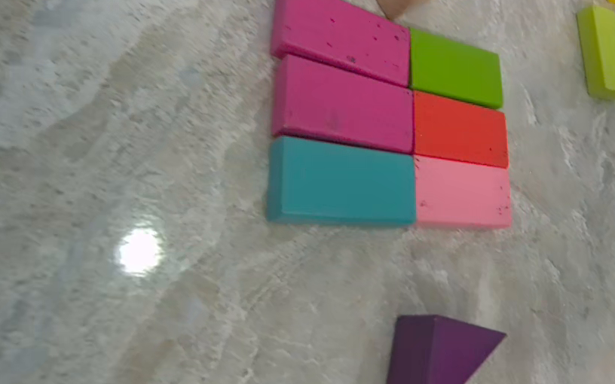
Checking: how far is the spot at pixel x=559, y=257 from my camera right now in inches? 10.7
How far is it from the spot at pixel x=439, y=67 over to the spot at pixel x=99, y=235 in inches? 6.0
I'd like to know which is nearer the camera: the spot at pixel x=99, y=235 or the spot at pixel x=355, y=10. spot at pixel x=99, y=235
Taking depth into account, what's the distance between the spot at pixel x=355, y=10 and the spot at pixel x=137, y=376 in inches? 6.0
Let me know the depth of the spot at pixel x=439, y=67. Measure in inches. 9.4
distance from the spot at pixel x=109, y=59 to the spot at pixel x=559, y=257 in inches? 9.3
Which is further off, the spot at pixel x=418, y=205 or the spot at pixel x=137, y=376? spot at pixel x=418, y=205
